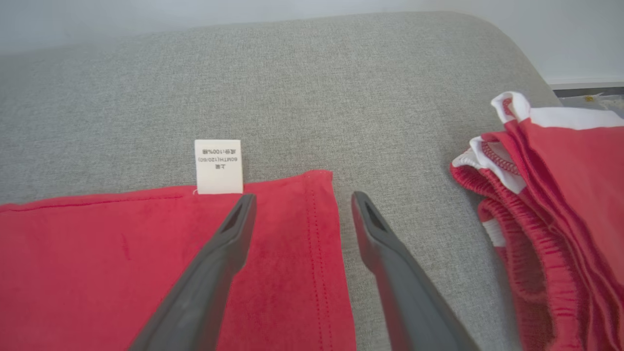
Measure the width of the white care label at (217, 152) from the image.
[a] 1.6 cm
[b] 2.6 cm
b

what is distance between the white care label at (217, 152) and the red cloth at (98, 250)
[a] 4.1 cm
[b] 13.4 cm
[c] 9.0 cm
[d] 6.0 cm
c

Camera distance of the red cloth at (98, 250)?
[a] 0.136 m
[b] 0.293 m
a

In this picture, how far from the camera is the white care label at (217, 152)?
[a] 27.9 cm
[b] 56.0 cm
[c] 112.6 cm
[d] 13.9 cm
d

